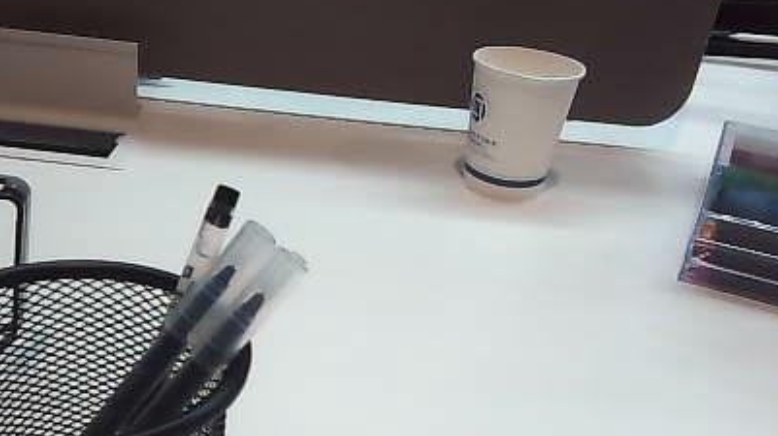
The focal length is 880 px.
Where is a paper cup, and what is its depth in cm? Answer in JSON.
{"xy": [522, 86], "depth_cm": 55.2}
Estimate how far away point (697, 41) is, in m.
0.66
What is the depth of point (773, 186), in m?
0.55
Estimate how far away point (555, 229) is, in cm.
56.4
